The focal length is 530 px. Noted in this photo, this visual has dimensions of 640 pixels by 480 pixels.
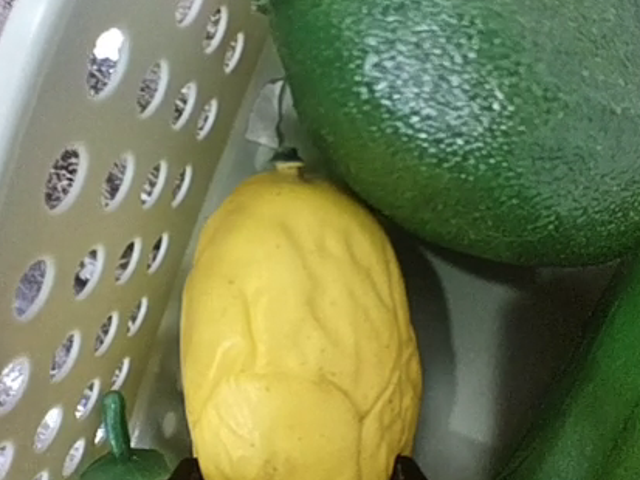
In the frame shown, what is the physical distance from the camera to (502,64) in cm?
6.7

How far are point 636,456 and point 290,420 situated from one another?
0.181 feet

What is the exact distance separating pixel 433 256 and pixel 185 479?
7.5 centimetres

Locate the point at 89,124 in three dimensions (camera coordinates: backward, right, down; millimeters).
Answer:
(-59, -28, -14)

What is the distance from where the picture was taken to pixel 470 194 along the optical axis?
0.075 m

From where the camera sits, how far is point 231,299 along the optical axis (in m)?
0.079

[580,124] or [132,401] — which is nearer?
[580,124]

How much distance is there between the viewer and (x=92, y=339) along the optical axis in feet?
0.278

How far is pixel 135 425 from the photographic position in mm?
126

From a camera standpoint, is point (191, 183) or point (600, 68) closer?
point (600, 68)

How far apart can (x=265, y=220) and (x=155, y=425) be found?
7.6cm

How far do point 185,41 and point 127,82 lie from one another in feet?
0.051

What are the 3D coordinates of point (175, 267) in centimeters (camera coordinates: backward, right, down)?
(-11.7, -3.3, 0.6)

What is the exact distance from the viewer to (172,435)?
0.419 feet

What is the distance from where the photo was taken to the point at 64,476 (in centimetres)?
9.1

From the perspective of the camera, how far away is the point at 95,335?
8.5 cm

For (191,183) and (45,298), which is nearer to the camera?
(45,298)

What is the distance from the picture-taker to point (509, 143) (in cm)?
7.0

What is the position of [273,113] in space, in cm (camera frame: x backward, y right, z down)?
(-11.9, -1.1, -2.9)

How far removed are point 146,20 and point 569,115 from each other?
2.30 inches
